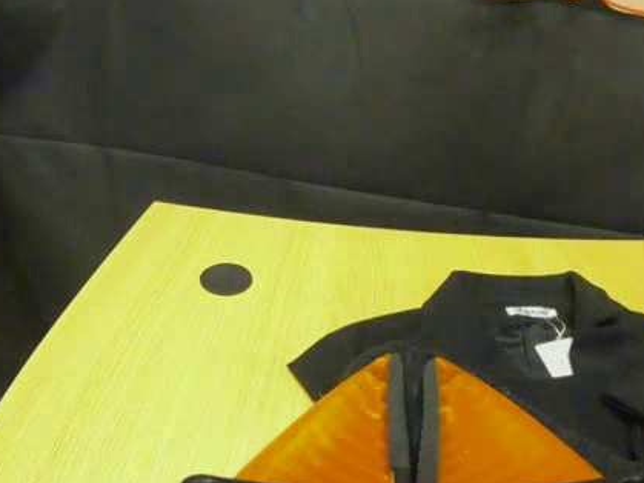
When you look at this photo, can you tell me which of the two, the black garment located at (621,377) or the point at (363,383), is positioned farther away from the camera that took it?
the black garment located at (621,377)
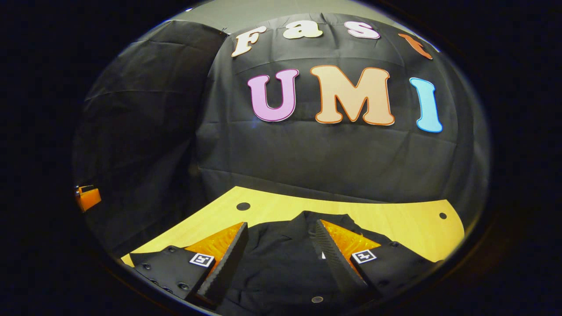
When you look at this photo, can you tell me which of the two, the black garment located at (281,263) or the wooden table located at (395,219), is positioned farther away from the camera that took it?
the wooden table
